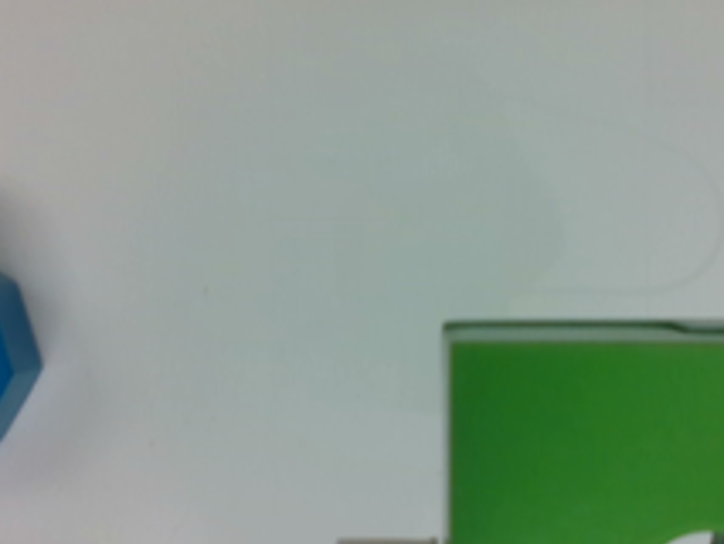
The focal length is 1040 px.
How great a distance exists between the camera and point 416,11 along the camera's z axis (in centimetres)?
35.0

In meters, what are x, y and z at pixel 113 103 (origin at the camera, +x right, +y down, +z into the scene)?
(-0.081, -0.055, 0.352)

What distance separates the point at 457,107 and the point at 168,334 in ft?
0.403

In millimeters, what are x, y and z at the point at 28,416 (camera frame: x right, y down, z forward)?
(-110, 48, 352)

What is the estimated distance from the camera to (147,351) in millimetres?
351

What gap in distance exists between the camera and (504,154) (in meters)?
0.349

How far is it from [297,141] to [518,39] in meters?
0.081

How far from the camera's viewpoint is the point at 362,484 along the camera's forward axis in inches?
13.73

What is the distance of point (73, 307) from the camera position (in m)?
0.352

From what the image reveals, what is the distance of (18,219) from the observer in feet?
1.157

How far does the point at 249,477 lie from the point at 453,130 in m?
0.135

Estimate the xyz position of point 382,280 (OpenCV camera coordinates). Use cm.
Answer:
(0.7, 0.3, 34.9)

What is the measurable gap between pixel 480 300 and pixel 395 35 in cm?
9.3

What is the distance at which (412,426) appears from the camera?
0.348 meters

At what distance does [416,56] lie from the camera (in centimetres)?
35.0

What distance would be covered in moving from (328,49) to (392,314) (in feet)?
0.298

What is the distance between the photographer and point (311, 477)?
13.75 inches

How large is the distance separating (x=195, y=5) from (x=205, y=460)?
0.495 feet
